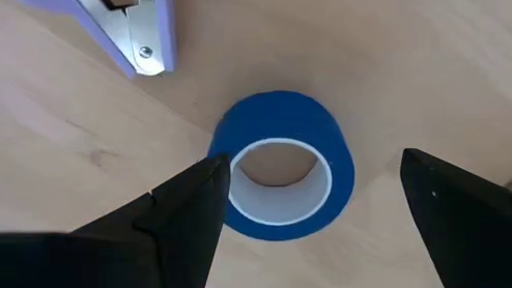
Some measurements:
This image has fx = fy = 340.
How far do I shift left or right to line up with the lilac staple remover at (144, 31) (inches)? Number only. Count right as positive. -2.3
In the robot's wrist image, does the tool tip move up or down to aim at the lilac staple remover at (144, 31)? up
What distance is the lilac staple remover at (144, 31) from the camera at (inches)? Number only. 4.7
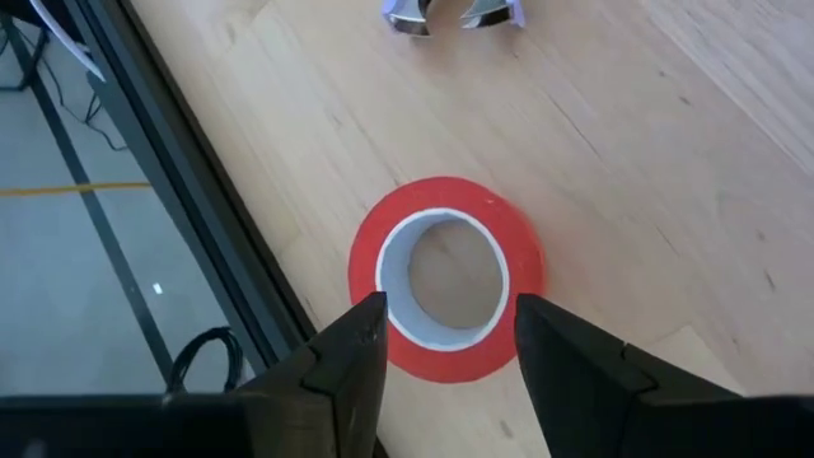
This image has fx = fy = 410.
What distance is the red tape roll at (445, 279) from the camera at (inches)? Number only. 5.7
